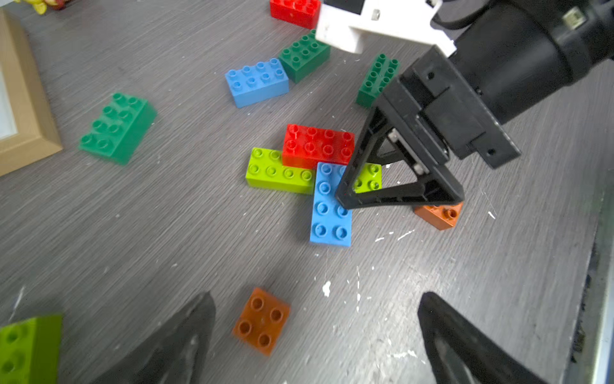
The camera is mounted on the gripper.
* **the orange-brown square brick at column 262, row 321 observed depth:** 156 mm
* **the orange-brown square brick at column 262, row 321 grip opening:** 31 mm
* **the blue brick at column 330, row 206 distance to camera:** 173 mm
* **3D distance between the orange-brown square brick at column 262, row 321 and the red brick at column 317, row 145:** 137 mm
* **the red brick at column 317, row 145 depth (from camera):** 191 mm
